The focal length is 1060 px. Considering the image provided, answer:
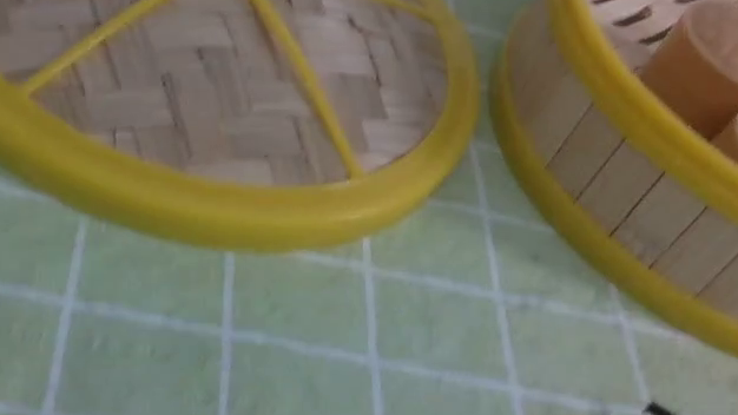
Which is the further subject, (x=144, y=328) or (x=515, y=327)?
(x=515, y=327)

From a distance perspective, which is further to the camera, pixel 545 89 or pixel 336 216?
pixel 545 89

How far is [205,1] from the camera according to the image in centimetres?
37.2

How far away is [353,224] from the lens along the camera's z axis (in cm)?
35.4

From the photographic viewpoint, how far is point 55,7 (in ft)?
1.151

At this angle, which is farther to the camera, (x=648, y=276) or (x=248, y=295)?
(x=648, y=276)

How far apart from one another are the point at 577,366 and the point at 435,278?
5.5 cm

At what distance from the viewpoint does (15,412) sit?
0.272m

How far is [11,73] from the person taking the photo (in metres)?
0.329

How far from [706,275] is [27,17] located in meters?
0.246

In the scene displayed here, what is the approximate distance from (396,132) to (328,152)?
0.113 ft

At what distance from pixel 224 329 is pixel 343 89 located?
0.107 meters

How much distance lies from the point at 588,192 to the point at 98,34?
182 mm

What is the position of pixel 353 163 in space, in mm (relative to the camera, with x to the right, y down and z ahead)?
(-5, -15, 363)

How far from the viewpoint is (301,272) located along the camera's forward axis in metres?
0.346

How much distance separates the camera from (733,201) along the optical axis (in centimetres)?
35.9

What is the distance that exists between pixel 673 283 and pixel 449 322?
8.7 centimetres

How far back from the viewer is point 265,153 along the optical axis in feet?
1.142

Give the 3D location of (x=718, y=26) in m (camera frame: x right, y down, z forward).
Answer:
(0.128, -0.067, 0.414)

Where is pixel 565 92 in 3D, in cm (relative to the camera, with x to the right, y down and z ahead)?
(7.1, -4.2, 39.9)

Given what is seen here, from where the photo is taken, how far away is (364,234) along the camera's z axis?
365mm
